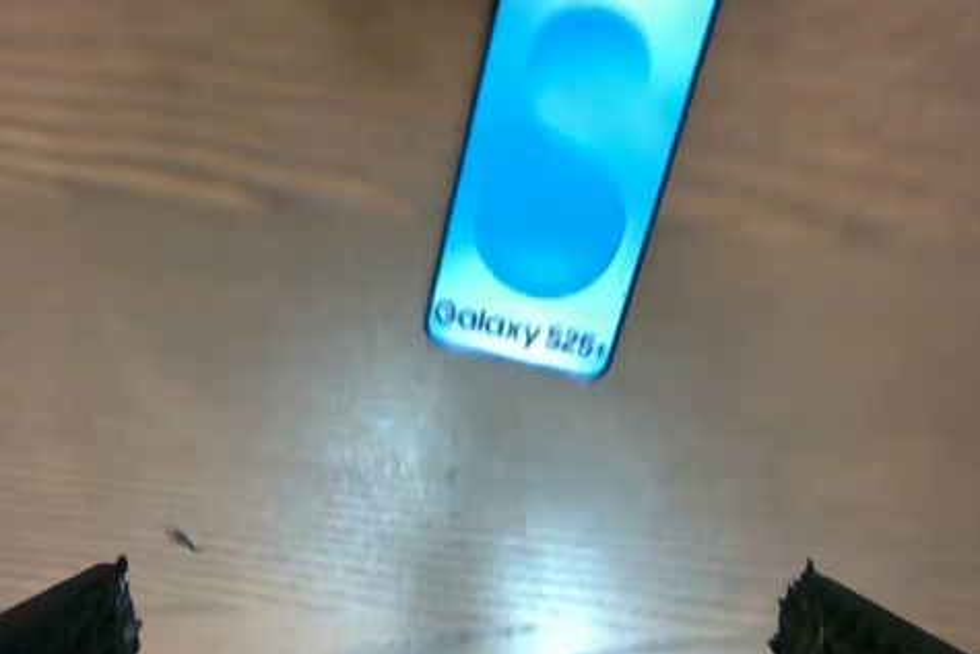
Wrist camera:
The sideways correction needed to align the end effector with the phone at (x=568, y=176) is 3.7 cm to the right.
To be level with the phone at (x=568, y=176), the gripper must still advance 17.9 cm.
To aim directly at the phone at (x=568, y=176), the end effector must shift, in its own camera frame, up.
